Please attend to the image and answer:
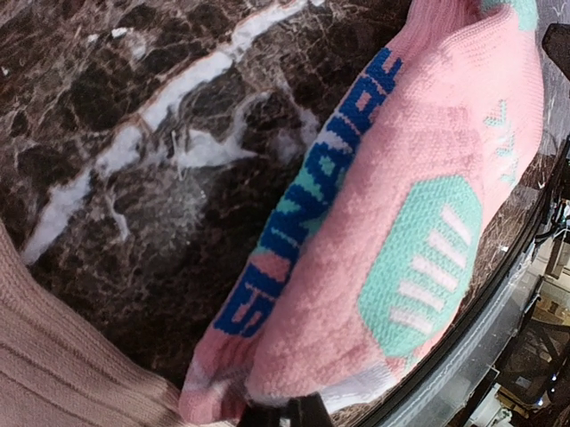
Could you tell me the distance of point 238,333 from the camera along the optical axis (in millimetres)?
75

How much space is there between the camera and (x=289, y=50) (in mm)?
70

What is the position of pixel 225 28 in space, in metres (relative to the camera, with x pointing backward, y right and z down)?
(-0.060, -0.012, -0.042)

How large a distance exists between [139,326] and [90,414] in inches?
1.47

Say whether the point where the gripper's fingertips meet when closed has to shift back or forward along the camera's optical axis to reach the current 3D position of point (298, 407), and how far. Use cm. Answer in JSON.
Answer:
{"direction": "back", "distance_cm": 2.9}

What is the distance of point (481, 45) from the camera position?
0.07m

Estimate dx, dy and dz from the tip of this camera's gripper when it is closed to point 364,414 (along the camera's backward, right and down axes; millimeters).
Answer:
(-84, 58, 85)

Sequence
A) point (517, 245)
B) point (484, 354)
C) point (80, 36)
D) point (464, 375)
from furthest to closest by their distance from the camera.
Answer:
point (484, 354) → point (464, 375) → point (517, 245) → point (80, 36)

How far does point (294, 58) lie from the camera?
72 millimetres

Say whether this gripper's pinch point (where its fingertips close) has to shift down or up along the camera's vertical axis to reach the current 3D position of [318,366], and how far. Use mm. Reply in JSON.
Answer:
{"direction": "up", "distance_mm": 20}

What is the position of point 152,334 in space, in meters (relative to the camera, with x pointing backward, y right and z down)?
(-0.075, -0.034, 0.033)

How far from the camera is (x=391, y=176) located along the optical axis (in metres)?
0.07

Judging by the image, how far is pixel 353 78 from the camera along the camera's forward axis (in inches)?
3.26

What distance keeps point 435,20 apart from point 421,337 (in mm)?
101

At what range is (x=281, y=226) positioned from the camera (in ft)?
0.25

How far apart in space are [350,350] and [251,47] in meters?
0.07

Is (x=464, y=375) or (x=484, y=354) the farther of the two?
(x=484, y=354)

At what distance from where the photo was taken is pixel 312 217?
7.4 centimetres

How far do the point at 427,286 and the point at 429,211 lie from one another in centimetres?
2.0

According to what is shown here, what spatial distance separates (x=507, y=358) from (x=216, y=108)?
90.9cm

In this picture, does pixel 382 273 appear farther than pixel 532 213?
No

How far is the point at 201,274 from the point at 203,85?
47 mm

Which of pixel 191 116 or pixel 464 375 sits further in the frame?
pixel 464 375

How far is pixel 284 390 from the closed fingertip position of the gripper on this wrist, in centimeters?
3.4

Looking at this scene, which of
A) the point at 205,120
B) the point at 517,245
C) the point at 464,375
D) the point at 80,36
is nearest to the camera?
the point at 80,36

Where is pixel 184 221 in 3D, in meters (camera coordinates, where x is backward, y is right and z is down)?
(-0.071, -0.022, 0.001)

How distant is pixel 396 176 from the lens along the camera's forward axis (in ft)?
0.21
